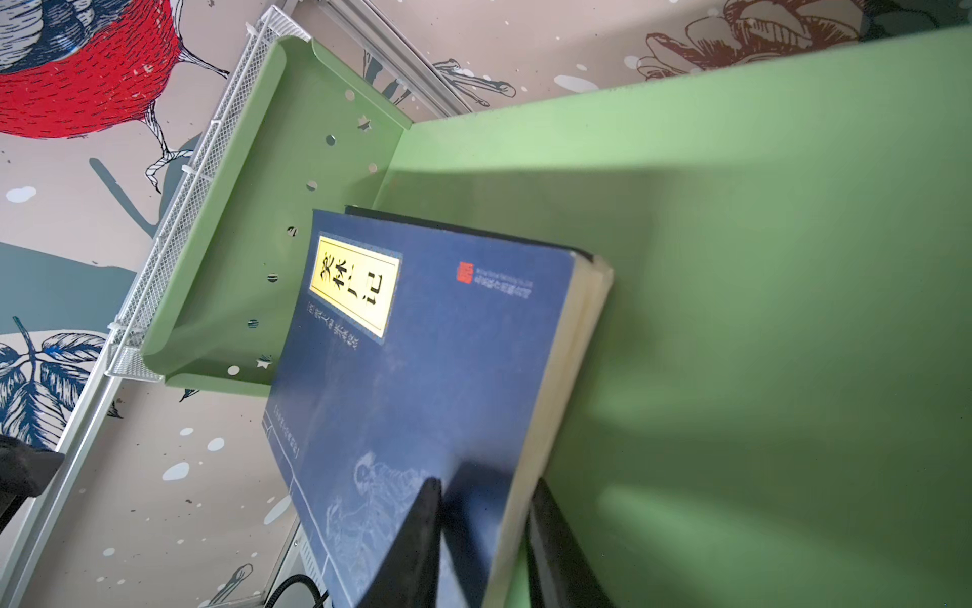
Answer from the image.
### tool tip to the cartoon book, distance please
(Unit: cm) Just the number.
4.6

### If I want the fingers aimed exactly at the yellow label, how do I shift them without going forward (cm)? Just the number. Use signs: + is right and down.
[-5.7, -2.5]

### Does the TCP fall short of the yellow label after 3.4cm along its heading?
Yes

